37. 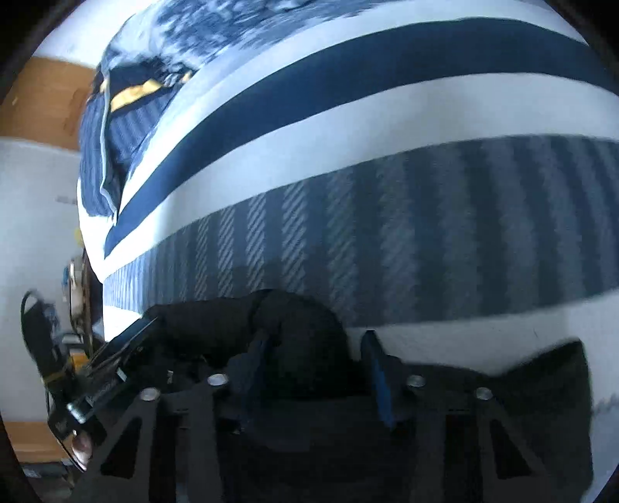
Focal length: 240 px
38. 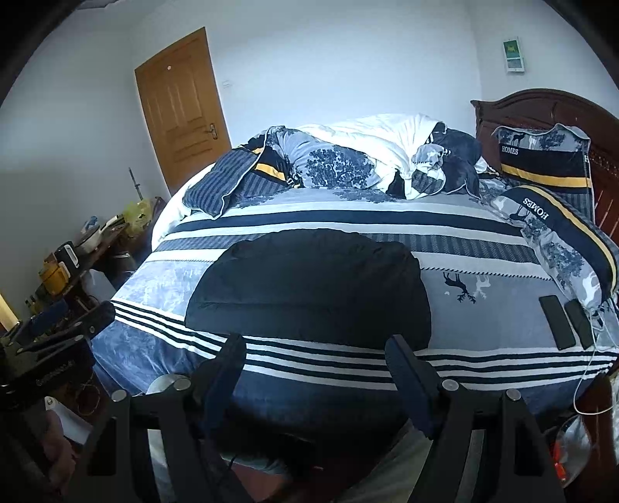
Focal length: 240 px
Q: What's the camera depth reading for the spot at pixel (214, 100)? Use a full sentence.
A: From the viewpoint of this photo, the spot at pixel (214, 100) is 66.6 inches away.
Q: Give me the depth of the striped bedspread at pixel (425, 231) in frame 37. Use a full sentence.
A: The striped bedspread at pixel (425, 231) in frame 37 is at a depth of 4.1 inches.
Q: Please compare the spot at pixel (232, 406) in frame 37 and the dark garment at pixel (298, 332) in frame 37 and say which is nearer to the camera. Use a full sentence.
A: Between the dark garment at pixel (298, 332) in frame 37 and the spot at pixel (232, 406) in frame 37, the nearer to the camera turns out to be the spot at pixel (232, 406) in frame 37.
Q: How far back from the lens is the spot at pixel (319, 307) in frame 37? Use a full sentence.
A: The depth at the spot at pixel (319, 307) in frame 37 is 5.0 inches.
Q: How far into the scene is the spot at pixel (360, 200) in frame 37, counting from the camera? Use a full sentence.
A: The estimated depth of the spot at pixel (360, 200) in frame 37 from the camera is 4.8 inches.
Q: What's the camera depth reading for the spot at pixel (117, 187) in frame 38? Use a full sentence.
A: The spot at pixel (117, 187) in frame 38 appears at a camera distance of 64.0 inches.
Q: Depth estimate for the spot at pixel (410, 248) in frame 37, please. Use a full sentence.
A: The distance from the camera to the spot at pixel (410, 248) in frame 37 is 4.2 inches.
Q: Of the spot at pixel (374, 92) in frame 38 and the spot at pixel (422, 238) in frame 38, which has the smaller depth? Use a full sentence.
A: Of the spot at pixel (422, 238) in frame 38 and the spot at pixel (374, 92) in frame 38, the one nearer the lens is the spot at pixel (422, 238) in frame 38.
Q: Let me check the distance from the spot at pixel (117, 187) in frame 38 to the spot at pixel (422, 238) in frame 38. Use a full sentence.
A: The direct distance between the spot at pixel (117, 187) in frame 38 and the spot at pixel (422, 238) in frame 38 works out to 100.6 inches.
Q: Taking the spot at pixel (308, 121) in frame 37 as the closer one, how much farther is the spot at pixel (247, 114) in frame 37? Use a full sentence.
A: Relative to the camera, the spot at pixel (247, 114) in frame 37 is deeper than the spot at pixel (308, 121) in frame 37 by 1.6 inches.
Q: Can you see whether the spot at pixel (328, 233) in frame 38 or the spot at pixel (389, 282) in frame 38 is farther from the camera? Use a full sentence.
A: Between the spot at pixel (328, 233) in frame 38 and the spot at pixel (389, 282) in frame 38, the more distant from the lens is the spot at pixel (328, 233) in frame 38.
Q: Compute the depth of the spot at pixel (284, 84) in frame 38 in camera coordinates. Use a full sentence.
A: Measured from the camera, the spot at pixel (284, 84) in frame 38 is 62.2 inches away.
